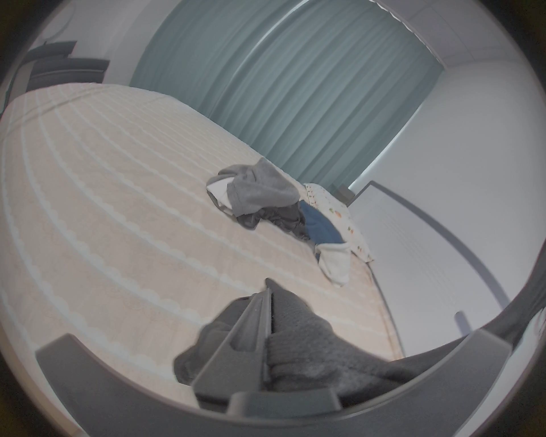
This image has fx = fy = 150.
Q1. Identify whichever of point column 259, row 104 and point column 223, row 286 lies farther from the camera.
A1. It would be point column 259, row 104.

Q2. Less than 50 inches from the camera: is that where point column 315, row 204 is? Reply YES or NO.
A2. YES

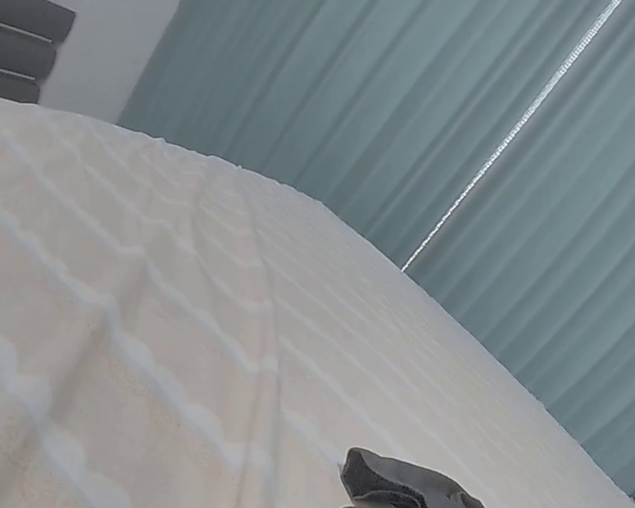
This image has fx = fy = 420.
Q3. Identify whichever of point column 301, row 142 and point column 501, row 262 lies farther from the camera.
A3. It would be point column 301, row 142.

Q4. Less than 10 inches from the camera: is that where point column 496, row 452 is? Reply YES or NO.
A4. NO

